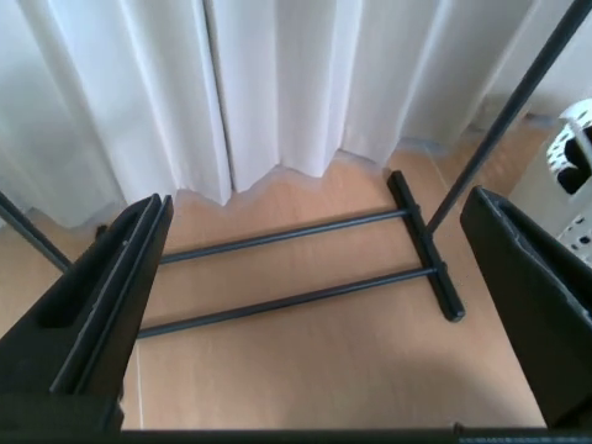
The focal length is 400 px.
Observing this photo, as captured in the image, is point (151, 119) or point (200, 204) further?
point (200, 204)

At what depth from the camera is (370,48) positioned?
2.681 feet

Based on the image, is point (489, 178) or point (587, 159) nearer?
point (587, 159)

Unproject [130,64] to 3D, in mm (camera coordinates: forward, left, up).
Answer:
(684, 285, 270)

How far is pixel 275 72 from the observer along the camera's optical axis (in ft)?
2.64

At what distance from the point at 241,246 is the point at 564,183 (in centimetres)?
67.6

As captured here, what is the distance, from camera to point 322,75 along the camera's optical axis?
77.9cm

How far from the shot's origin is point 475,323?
91.0 centimetres

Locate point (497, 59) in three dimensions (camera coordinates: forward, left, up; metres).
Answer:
(0.882, -0.436, 0.352)

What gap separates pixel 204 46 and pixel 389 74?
40.4 centimetres

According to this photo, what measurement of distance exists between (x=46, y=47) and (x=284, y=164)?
0.58 metres

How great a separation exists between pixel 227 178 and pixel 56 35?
17.94 inches

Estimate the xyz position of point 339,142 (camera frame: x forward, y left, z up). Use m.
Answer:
(1.055, -0.112, 0.208)

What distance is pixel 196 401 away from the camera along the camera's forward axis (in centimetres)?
80.5

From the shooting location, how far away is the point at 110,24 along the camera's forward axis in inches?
24.11

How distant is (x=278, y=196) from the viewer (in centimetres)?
106.6

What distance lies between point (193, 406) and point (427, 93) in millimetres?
879

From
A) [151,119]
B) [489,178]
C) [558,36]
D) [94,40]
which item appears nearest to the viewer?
[558,36]

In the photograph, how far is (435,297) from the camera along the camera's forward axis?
3.072 feet

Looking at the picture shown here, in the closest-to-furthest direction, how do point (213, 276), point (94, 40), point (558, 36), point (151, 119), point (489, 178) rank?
point (558, 36) < point (94, 40) < point (151, 119) < point (213, 276) < point (489, 178)

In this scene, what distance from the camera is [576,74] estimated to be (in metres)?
1.03

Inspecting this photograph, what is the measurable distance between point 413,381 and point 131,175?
2.394 feet

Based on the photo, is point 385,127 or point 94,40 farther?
point 385,127
